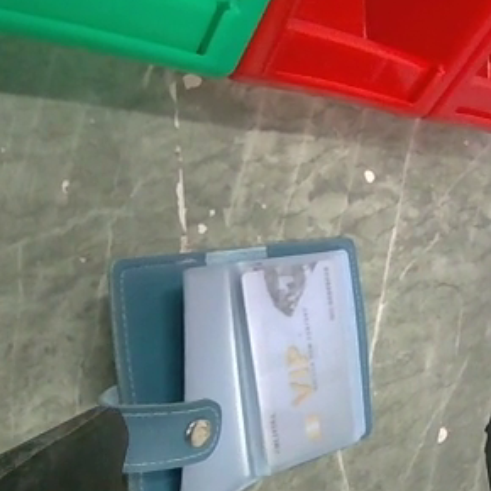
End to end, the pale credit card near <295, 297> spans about 9.2 cm.
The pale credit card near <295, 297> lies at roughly 29.8 cm from the camera.
